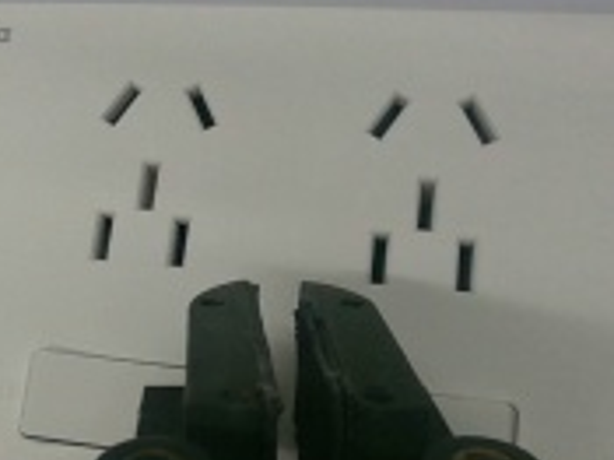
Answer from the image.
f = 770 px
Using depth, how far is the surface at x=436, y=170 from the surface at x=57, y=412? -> 2.7in
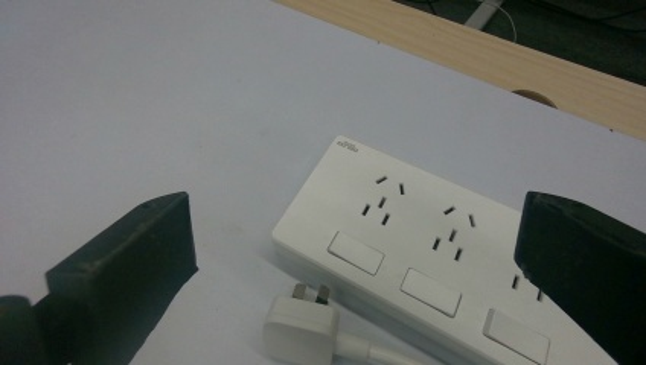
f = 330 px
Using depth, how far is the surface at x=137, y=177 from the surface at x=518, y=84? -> 13.7in
